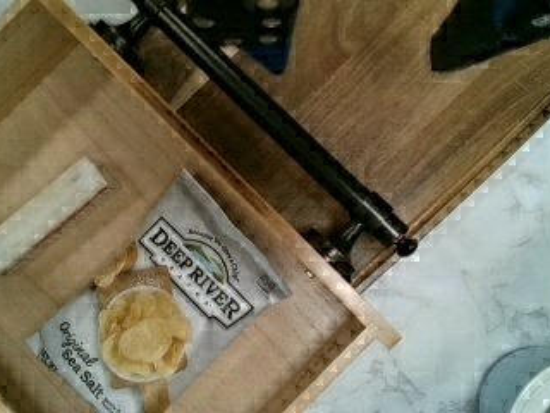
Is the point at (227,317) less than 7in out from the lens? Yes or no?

No

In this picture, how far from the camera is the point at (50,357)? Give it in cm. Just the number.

40.4

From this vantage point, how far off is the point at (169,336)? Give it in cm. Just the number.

39.6

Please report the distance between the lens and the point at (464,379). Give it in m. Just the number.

0.443

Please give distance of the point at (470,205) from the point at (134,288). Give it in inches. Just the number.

11.1

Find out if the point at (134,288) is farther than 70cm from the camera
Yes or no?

No

